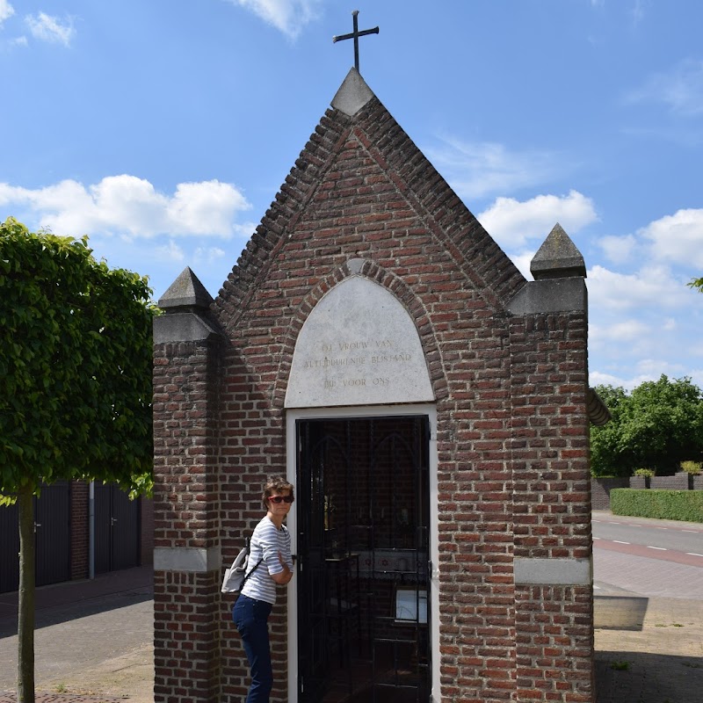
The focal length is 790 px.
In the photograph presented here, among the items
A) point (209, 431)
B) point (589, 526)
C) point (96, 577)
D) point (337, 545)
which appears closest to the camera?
point (589, 526)

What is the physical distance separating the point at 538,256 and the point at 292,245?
2288 millimetres

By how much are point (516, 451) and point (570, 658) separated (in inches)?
64.0

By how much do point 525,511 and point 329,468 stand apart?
4.76 meters

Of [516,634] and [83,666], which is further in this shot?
[83,666]

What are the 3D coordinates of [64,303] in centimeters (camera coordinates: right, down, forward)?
(-305, -51, 841)

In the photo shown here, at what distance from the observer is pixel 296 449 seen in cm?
718

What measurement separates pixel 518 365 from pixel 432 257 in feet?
4.08

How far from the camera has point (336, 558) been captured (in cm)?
857

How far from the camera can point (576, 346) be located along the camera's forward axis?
6324mm

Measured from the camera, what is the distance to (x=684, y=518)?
1410 inches

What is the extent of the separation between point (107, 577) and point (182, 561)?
13.9 metres

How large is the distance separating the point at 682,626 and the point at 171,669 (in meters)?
8.16

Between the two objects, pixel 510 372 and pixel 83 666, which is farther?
pixel 83 666

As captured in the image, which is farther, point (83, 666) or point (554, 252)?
point (83, 666)

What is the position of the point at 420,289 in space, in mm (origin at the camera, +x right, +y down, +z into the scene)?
(602, -541, 6906)

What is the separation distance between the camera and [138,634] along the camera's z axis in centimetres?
1243

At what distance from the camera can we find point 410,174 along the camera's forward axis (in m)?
7.11

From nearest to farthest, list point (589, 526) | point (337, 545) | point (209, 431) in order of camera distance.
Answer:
point (589, 526), point (209, 431), point (337, 545)

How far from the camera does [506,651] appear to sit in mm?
6340

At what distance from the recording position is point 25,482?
7938mm

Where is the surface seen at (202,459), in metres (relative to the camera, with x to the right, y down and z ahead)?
(-1.38, 1.00, 7.33)

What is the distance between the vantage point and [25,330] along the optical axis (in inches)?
312
